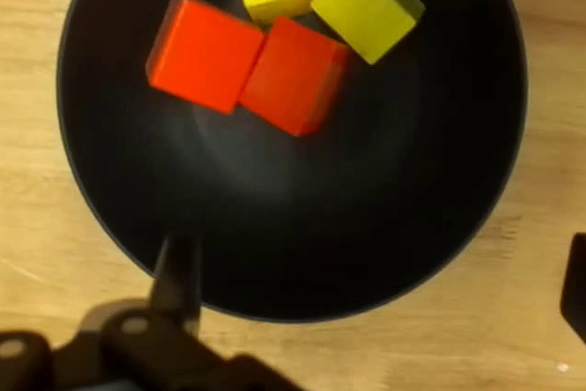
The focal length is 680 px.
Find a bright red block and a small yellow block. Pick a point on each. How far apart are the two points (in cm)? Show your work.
Bright red block: at (295, 80), depth ~ 27.6 cm
Small yellow block: at (369, 6), depth ~ 27.1 cm
Offset across the image ~ 4.1 cm
Depth offset = 27.6 - 27.1 = 0.5 cm
Total distance = sqrt(offset across the image**2 + depth offset**2) = sqrt(4.1**2 + 0.5**2) = 4.1 cm
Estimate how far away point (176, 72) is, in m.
0.27
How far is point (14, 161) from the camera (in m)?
0.33
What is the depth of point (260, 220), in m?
0.30
